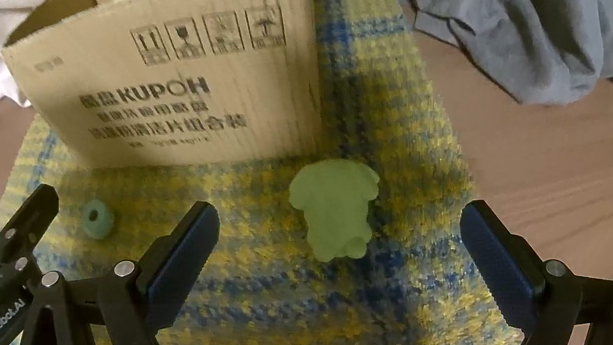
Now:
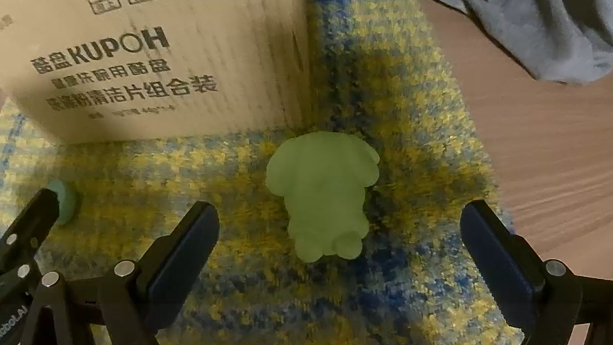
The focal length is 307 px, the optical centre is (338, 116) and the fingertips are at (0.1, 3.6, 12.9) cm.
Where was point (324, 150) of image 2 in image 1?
[335, 174]
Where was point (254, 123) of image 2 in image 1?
[275, 152]
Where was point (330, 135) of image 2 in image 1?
[340, 162]
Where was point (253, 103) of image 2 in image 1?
[276, 136]
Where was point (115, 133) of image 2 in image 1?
[151, 159]
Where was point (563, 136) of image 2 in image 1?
[545, 153]
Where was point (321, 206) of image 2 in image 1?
[333, 216]
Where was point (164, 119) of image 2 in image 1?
[198, 148]
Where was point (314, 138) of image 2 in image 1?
[327, 164]
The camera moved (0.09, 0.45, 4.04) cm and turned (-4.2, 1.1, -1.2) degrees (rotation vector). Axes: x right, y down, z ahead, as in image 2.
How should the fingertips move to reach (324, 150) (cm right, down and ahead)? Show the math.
In image 1: (335, 174)
Lens distortion: small
Without the rotation = (335, 174) rotated by (4.2, -1.1, 1.2) degrees = (328, 151)
Shift in x = 328 - 324 = 4 px, too small to triangulate
Depth by eye ~ 13.8 cm
Right of the camera = (x - centre x) * depth / focal length = (324 - 338) * 13.8 / 307 = -0.6 cm
Down from the camera = (y - centre y) * depth / focal length = (150 - 116) * 13.8 / 307 = 1.5 cm
Offset = (right, down, depth) - fingertips = (-0.6, 1.5, 13.8) - (0.1, 3.6, 12.9) = (-0.7, -2.1, 0.9) cm
Would the fingertips close on that exact spot? no
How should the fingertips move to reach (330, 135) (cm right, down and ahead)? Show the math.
In image 1: (340, 162)
Lens distortion: small
Without the rotation = (340, 162) rotated by (4.2, -1.1, 1.2) degrees = (333, 139)
Shift in y = 139 - 135 = 4 px, too small to triangulate
Depth by eye ~ 14.3 cm
Right of the camera = (x - centre x) * depth / focal length = (330 - 338) * 14.3 / 307 = -0.4 cm
Down from the camera = (y - centre y) * depth / focal length = (135 - 116) * 14.3 / 307 = 0.9 cm
Offset = (right, down, depth) - fingertips = (-0.4, 0.9, 14.3) - (0.1, 3.6, 12.9) = (-0.5, -2.7, 1.4) cm
Would the fingertips close on that exact spot? no
